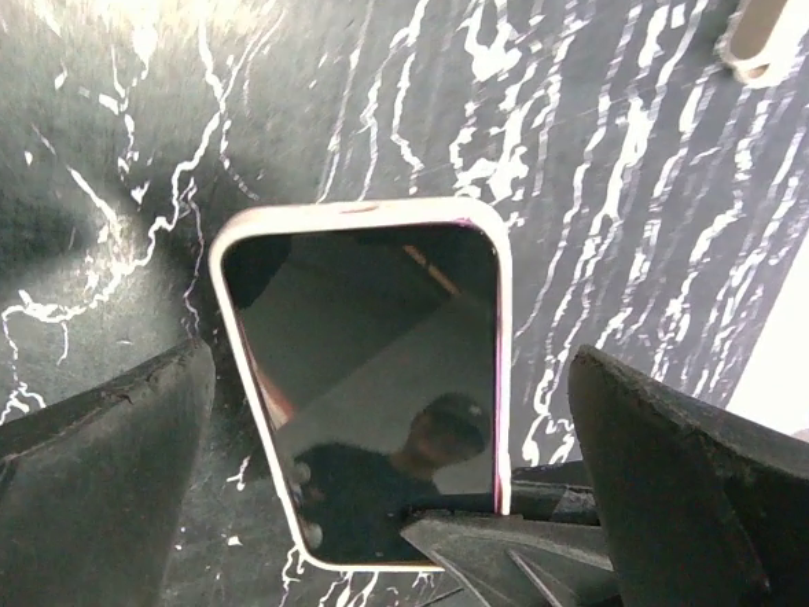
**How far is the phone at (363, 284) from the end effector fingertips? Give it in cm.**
1.8 cm

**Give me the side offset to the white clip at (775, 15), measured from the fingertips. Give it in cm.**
21.7 cm right

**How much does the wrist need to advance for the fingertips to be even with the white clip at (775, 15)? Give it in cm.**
25.0 cm

